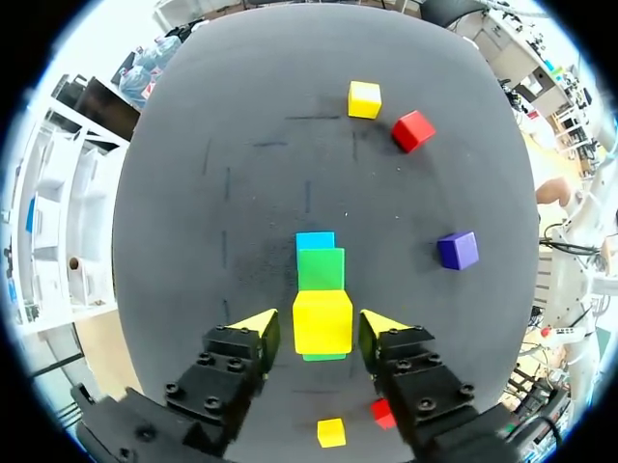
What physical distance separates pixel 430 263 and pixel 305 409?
0.222m

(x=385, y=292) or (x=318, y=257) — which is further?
(x=385, y=292)

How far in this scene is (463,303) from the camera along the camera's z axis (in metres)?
0.183

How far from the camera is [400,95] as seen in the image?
19.6cm

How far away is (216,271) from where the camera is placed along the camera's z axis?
18.6cm

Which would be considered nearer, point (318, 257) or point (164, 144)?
point (318, 257)

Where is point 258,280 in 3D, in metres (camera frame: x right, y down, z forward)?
(-0.058, 0.043, 0.186)

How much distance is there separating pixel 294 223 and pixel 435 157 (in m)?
0.174

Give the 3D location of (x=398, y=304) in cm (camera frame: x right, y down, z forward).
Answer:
(8.0, 6.8, 18.4)

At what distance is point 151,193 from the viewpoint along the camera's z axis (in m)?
0.191

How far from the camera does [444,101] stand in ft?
0.642

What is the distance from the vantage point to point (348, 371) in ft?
0.593

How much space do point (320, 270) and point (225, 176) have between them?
0.474 feet

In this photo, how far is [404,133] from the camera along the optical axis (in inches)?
6.76

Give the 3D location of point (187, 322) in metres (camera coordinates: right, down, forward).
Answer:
(-0.150, 0.100, 0.183)

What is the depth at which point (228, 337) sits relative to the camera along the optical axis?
0.074 metres

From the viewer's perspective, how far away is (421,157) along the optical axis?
19.1cm

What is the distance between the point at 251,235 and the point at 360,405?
0.235 meters

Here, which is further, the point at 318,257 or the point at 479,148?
the point at 479,148

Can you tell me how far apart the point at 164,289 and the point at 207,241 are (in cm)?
9.0

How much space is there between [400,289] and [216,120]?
281 millimetres
